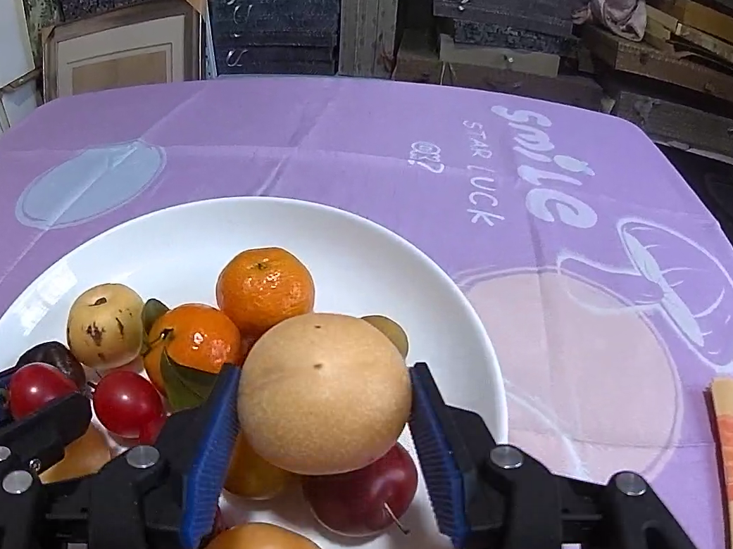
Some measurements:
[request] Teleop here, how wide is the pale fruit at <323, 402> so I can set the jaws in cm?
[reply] About 4.4 cm across.
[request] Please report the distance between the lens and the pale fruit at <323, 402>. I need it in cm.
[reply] I'd estimate 9.7 cm.
